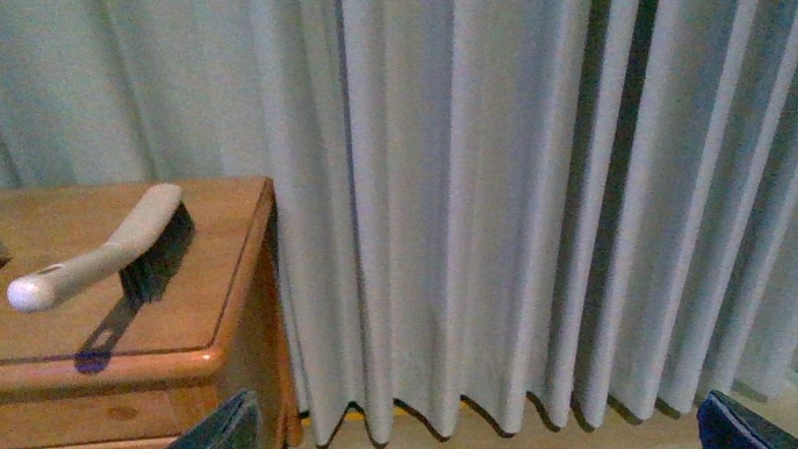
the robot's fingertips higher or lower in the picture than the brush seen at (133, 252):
lower
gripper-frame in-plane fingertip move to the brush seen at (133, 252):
left: 263 millimetres, down: 134 millimetres
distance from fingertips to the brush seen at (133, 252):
448 millimetres
